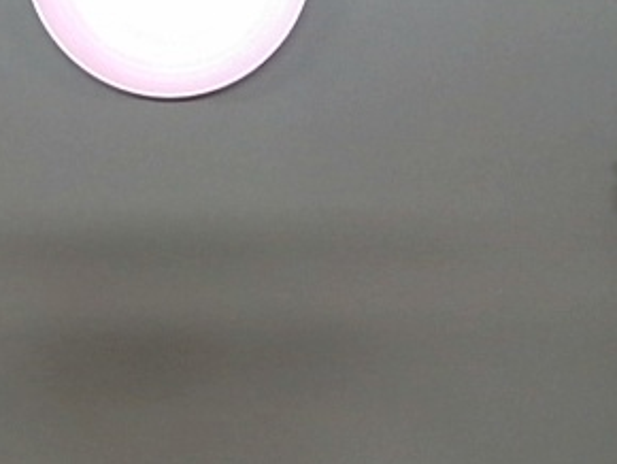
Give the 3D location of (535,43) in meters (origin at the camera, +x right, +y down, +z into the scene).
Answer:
(0.161, -0.136, 0.612)

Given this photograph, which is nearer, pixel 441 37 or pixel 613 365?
pixel 441 37

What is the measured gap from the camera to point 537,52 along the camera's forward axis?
0.613 m

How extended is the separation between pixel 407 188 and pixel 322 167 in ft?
0.214

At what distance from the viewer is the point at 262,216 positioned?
612 mm

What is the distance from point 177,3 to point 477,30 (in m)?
0.215

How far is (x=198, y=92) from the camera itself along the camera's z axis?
567mm

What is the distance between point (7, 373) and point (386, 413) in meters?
0.294

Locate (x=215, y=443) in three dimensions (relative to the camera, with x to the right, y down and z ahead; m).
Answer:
(-0.073, 0.164, 0.647)

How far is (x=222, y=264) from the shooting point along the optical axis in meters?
0.617

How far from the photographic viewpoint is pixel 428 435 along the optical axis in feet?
2.189

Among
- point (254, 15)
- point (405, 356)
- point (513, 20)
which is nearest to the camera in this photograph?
point (254, 15)

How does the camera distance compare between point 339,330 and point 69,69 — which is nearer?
point 69,69

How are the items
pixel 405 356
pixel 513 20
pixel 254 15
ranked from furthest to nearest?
pixel 405 356
pixel 513 20
pixel 254 15

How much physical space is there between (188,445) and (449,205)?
272 mm

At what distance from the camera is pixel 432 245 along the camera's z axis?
24.98 inches

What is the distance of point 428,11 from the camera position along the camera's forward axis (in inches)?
23.47

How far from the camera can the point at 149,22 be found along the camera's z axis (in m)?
0.565

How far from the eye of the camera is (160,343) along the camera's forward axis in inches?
24.55

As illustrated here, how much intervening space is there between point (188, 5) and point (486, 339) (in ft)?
1.104

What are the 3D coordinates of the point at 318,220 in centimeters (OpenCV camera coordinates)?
(0.5, -0.9, 61.9)

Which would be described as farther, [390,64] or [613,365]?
[613,365]

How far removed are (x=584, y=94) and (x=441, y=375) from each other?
0.235m
